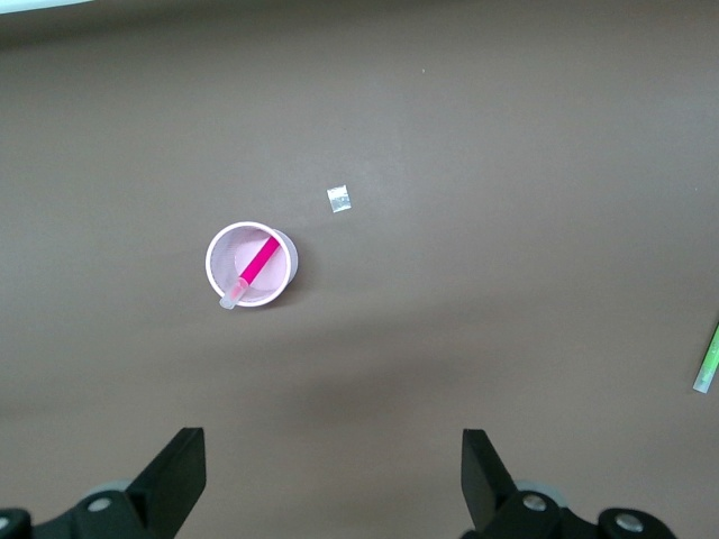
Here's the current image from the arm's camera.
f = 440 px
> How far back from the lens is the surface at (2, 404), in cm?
56.1 centimeters
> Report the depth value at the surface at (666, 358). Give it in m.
0.576 meters
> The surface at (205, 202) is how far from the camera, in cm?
54.4 centimeters
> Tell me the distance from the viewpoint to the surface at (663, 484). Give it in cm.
59.2 centimeters
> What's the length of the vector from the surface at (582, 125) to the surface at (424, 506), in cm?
54.2 centimeters
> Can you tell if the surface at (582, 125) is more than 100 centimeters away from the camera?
no
